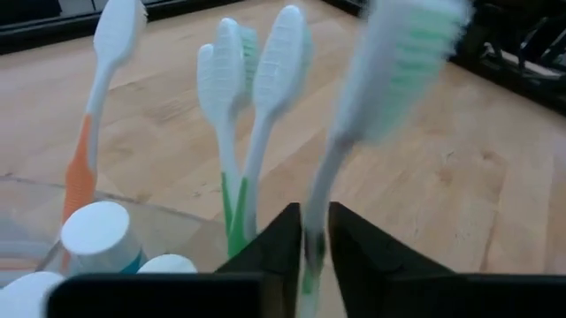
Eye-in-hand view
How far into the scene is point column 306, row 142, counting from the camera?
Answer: About 29.9 cm
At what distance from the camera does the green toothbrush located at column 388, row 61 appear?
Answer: About 6.5 cm
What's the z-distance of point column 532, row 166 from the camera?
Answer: About 34.2 cm
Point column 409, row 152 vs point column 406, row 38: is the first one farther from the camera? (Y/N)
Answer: Y
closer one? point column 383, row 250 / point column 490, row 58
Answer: Point column 383, row 250
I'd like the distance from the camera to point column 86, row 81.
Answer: About 30.0 cm
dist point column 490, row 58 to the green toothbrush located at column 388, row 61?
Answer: About 56.6 cm
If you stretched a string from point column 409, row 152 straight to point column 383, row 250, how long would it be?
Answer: About 27.7 cm
